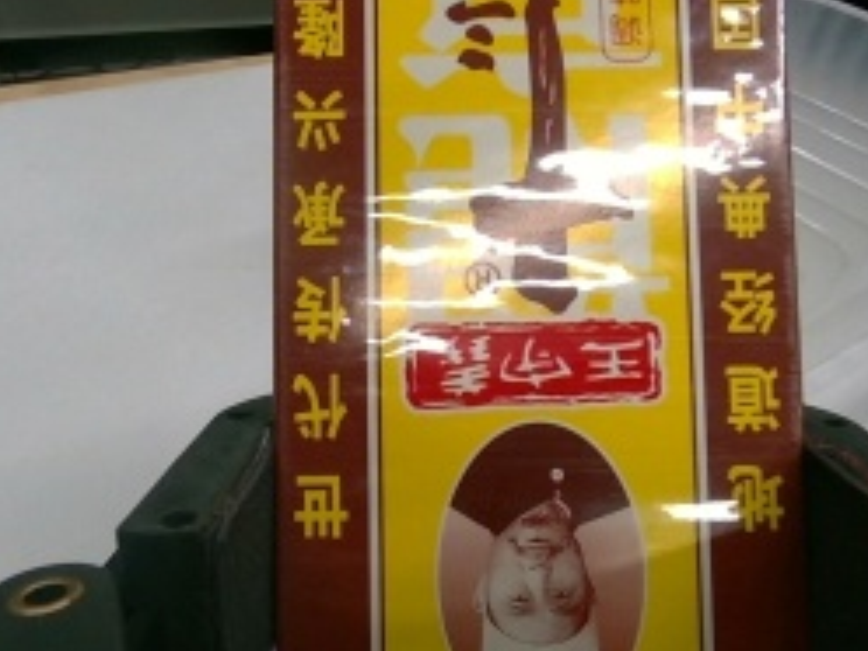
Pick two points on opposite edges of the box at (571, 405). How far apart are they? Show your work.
Real span ≈ 5.8 cm
Opposite edges: (278, 405), (799, 405)
Apparent span = 799 − 278 = 521 px
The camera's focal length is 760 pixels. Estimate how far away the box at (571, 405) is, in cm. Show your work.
Distance = focal length × real span / apparent span = 760 × 5.8 / 521 = 8.5 cm
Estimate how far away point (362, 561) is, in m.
0.08
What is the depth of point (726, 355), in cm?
8.4
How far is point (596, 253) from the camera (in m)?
0.09
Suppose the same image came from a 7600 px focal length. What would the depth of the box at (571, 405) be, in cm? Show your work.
Distance = focal length × real span / apparent span = 7600 × 5.8 / 521 = 84.6 cm
